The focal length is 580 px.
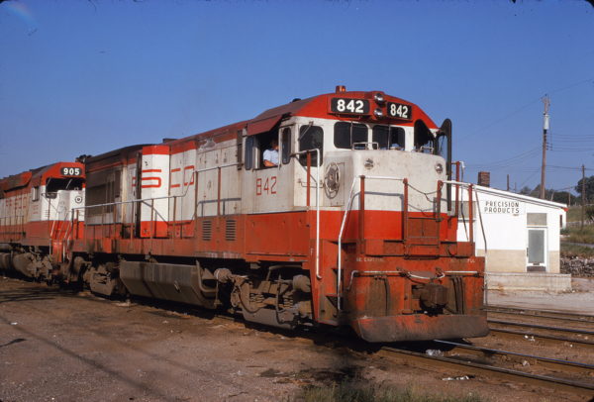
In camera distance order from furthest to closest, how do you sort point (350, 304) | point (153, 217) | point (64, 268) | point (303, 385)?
1. point (64, 268)
2. point (153, 217)
3. point (350, 304)
4. point (303, 385)

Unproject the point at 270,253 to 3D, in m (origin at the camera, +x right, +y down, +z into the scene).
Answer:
(-0.41, 0.82, 8.92)

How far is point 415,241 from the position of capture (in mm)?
8109

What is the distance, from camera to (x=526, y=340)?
940cm

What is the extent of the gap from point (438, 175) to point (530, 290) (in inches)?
534

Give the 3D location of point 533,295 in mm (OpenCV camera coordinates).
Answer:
(7891, 3160, 19219)

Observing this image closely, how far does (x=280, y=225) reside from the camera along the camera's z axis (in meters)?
8.76

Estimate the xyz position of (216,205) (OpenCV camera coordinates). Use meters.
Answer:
(-1.50, 0.08, 10.72)

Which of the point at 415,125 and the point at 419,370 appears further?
the point at 415,125

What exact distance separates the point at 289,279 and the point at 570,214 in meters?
78.7

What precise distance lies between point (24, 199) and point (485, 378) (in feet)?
61.0

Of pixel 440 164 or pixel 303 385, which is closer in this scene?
pixel 303 385

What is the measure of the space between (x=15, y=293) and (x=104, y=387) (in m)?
11.7

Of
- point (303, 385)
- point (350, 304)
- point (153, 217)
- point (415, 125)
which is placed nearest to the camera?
point (303, 385)

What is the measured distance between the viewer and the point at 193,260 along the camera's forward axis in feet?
38.6

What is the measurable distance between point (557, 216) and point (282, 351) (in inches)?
694

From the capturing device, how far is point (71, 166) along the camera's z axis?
714 inches

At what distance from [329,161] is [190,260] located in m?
4.73

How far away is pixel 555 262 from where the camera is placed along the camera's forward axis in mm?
22547

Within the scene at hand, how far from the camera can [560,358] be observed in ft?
26.4

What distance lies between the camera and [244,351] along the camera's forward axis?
819 centimetres

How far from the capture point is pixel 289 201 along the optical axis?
855cm
